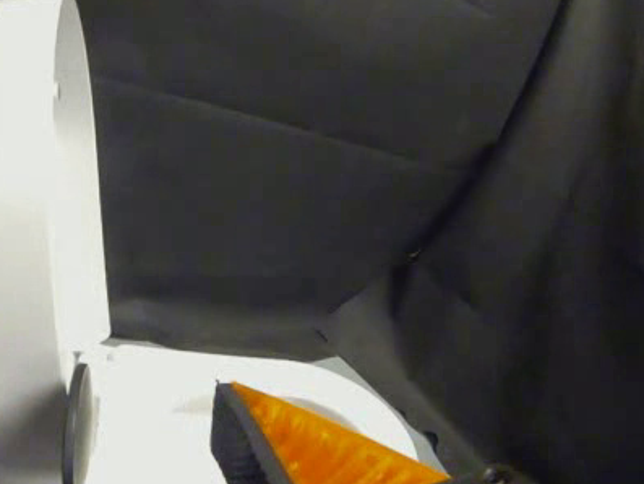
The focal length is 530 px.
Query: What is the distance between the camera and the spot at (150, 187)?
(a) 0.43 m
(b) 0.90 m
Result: (b) 0.90 m
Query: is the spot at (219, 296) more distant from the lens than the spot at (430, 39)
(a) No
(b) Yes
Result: (b) Yes
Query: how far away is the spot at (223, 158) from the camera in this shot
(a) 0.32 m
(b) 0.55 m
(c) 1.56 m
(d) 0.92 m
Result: (d) 0.92 m
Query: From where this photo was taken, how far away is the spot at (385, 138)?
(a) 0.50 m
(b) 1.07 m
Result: (b) 1.07 m
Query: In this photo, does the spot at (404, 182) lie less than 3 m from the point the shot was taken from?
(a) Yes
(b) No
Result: (a) Yes
